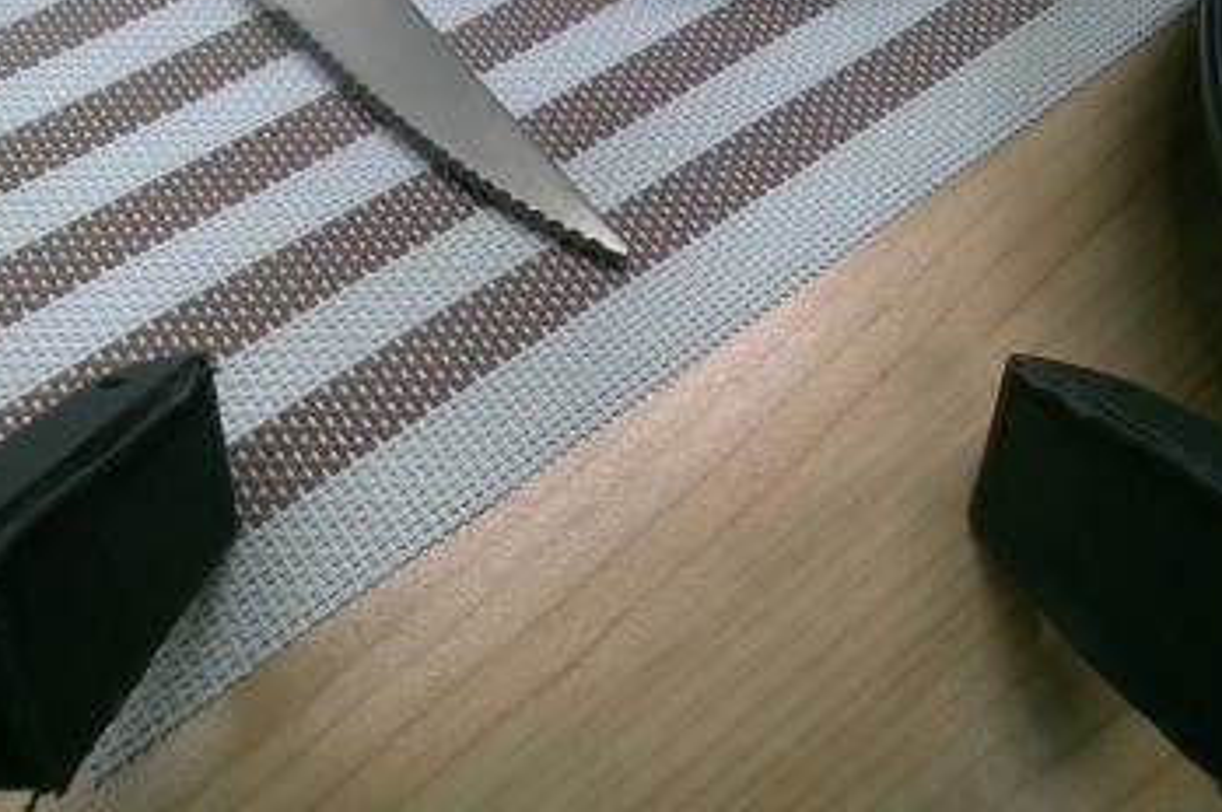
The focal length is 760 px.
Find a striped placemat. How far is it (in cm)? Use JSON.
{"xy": [131, 201], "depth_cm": 11.3}
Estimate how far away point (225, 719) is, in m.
0.09
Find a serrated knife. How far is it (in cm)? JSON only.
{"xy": [425, 103], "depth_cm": 11.7}
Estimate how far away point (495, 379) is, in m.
0.10
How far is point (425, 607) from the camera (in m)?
0.09
